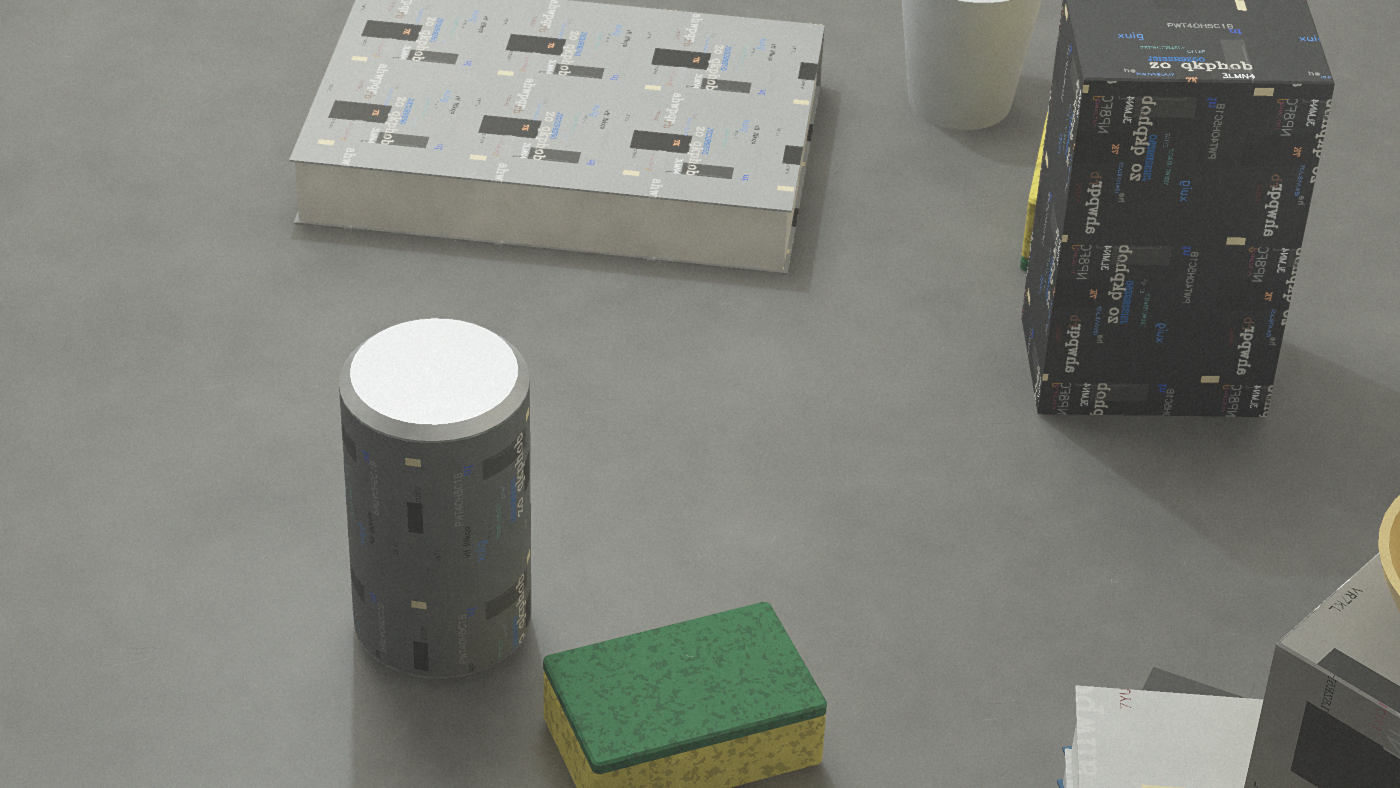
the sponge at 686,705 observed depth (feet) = 3
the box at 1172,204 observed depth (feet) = 4
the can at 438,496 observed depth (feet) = 3
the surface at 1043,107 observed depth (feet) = 4
